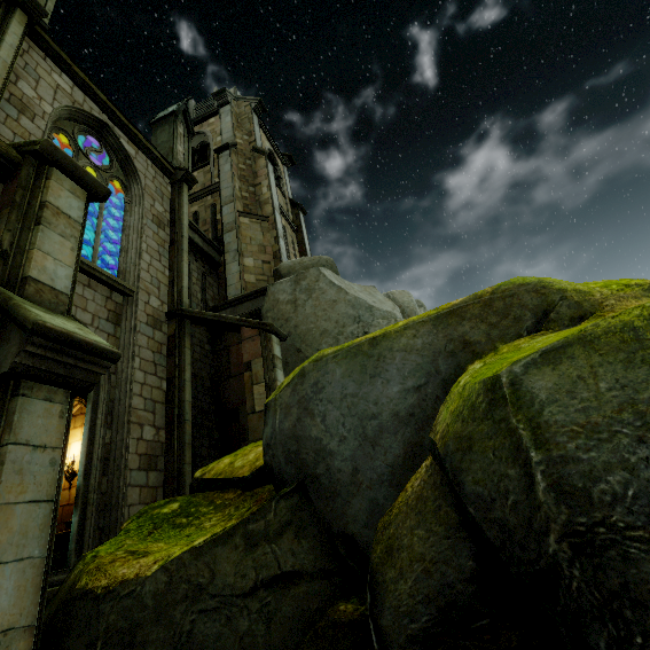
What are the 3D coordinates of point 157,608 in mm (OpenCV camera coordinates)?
(-1414, 2389, 3102)

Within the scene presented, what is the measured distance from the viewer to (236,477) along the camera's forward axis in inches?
224

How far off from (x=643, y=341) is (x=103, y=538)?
961cm

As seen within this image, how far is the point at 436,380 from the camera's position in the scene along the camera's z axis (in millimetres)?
3454

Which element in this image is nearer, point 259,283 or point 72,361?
point 72,361

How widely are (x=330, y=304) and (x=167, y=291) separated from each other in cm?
529

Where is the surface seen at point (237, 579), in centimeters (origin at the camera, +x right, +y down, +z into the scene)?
(-78, 227, 327)

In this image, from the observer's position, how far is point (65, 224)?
15.4 feet

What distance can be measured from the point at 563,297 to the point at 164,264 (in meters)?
11.8

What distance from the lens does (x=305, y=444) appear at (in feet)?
12.9

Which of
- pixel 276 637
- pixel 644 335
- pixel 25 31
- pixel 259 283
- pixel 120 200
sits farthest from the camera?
pixel 259 283

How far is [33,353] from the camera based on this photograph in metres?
3.31

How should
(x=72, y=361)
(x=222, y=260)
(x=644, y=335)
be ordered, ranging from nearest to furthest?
(x=644, y=335) < (x=72, y=361) < (x=222, y=260)

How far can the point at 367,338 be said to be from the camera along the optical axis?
4.11m

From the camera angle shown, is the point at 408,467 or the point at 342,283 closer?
the point at 408,467

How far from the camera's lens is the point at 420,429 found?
3366 mm

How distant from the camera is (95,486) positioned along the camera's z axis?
7918mm

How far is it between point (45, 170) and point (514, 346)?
19.3 ft

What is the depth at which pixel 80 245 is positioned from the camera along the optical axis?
5016 millimetres

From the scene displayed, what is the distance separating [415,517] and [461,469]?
2.47ft

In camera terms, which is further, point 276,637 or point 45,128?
point 45,128

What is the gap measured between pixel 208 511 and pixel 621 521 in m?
4.98

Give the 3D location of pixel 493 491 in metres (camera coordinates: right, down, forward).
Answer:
(0.87, 0.85, 1.88)
